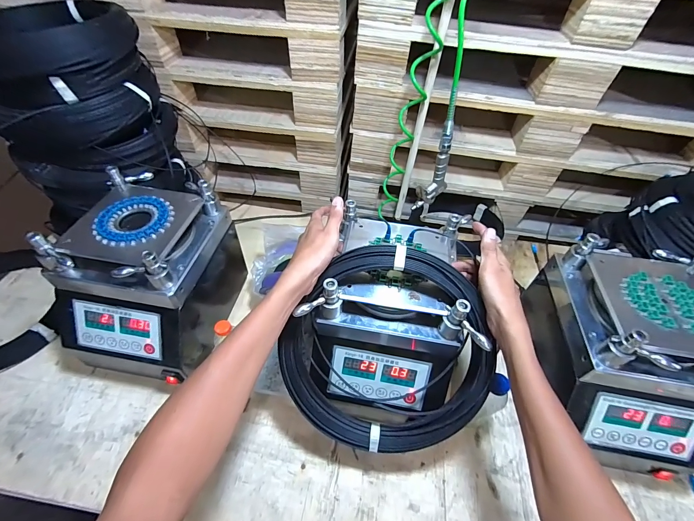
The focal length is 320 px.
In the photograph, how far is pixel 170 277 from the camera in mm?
488

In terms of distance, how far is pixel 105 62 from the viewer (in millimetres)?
637

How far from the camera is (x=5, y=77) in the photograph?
632 millimetres

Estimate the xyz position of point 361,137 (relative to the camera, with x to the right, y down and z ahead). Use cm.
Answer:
(4.0, -34.2, 88.2)

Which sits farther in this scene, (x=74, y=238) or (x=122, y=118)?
(x=122, y=118)

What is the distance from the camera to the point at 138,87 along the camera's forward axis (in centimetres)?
70.5

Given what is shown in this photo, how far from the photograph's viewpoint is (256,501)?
51.1 centimetres

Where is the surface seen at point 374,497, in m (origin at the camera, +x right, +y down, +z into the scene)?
(0.045, 0.389, 0.522)

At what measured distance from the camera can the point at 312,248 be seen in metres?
0.427

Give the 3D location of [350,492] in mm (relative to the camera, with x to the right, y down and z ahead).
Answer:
(5, 383, 524)

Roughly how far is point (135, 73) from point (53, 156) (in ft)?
0.822

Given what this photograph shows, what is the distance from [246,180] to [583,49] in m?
0.979

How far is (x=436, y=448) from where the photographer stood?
572 mm

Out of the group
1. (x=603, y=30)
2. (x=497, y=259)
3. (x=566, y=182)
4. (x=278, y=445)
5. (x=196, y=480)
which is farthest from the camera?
(x=566, y=182)

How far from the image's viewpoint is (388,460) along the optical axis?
0.553m

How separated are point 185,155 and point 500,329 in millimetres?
1013

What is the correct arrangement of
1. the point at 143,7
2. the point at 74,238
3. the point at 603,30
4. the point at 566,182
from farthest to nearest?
1. the point at 566,182
2. the point at 143,7
3. the point at 603,30
4. the point at 74,238

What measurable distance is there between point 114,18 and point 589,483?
1001 millimetres

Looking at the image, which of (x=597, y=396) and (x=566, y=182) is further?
(x=566, y=182)

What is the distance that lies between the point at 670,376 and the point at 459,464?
13.37 inches

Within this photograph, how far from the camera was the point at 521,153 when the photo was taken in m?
0.837

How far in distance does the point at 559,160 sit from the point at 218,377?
94.6cm

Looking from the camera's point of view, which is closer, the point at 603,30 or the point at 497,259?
the point at 497,259
